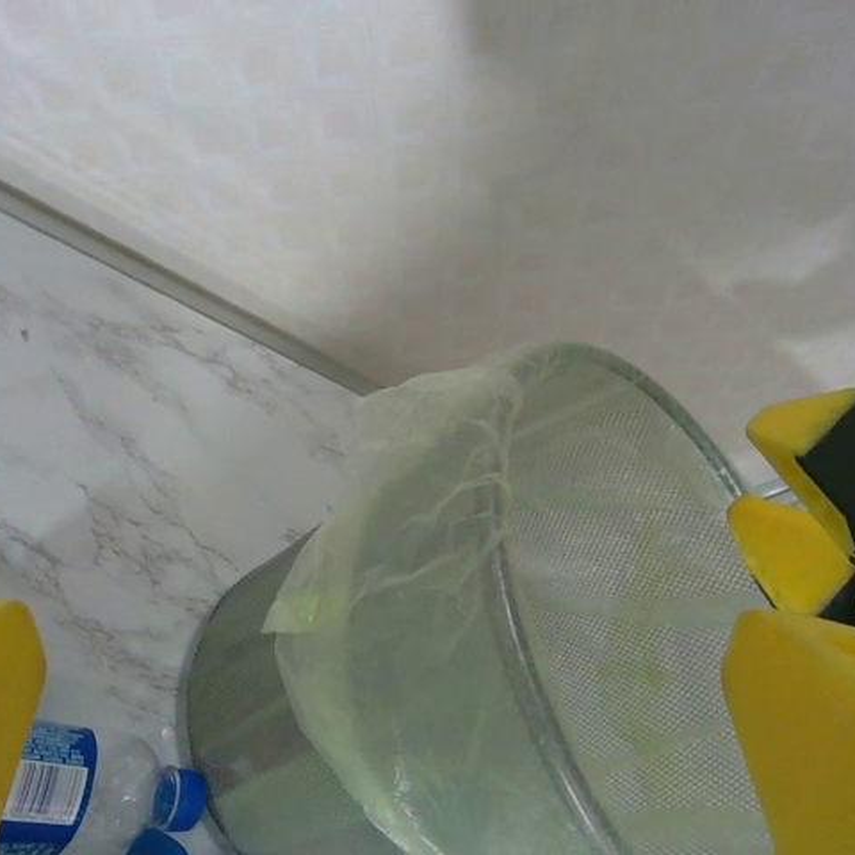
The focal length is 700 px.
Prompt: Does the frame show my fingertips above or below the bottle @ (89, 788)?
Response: Above.

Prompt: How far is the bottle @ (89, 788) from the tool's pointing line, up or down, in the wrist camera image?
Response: 234 mm down.

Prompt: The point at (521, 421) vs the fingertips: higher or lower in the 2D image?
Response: Higher.

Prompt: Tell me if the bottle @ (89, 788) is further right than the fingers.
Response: No.

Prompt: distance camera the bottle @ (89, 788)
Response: 323 mm.

